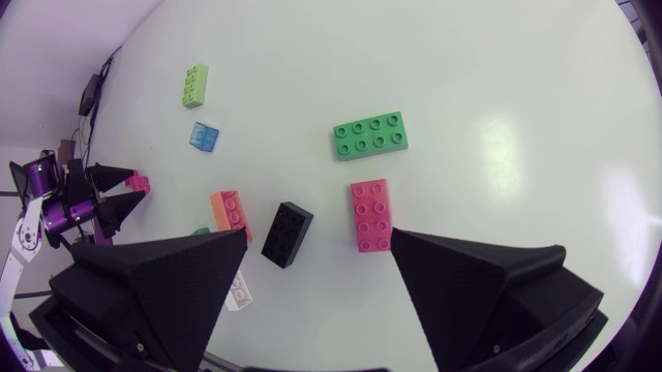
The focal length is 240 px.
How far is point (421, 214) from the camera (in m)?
0.200
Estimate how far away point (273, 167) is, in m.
0.256
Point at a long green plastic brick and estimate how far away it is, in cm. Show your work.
Location: (369, 134)
Edge pixels: (334, 143), (404, 129)
Size in the image = sqrt((404 - 334)^2 + (143 - 129)^2) = 71 px
Physical size ≈ 6.3 cm
Distance from the camera = focal length * physical size / size in the image = 240 * 6.3 / 71 = 21.3 cm
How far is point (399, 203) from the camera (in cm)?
20.7
